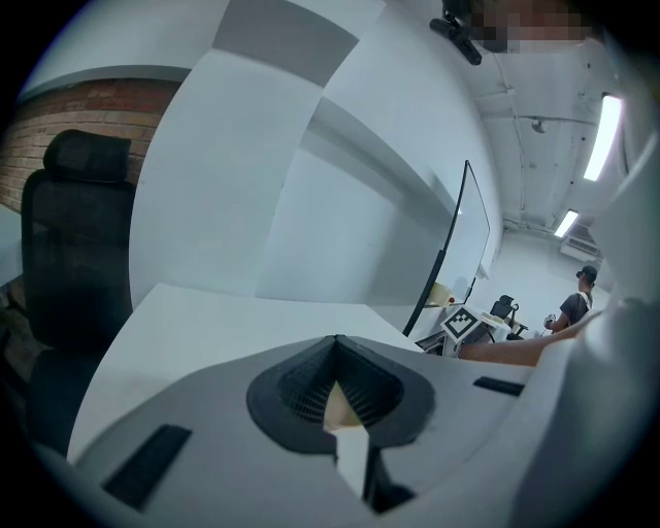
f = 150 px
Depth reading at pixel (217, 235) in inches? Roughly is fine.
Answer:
14 inches
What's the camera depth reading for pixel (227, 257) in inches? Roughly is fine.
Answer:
15 inches
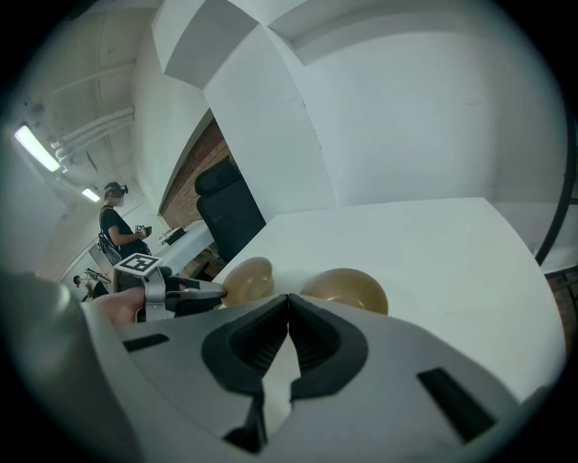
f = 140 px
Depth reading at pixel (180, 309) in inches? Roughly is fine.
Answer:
7 inches
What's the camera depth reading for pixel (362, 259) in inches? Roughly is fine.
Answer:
10 inches
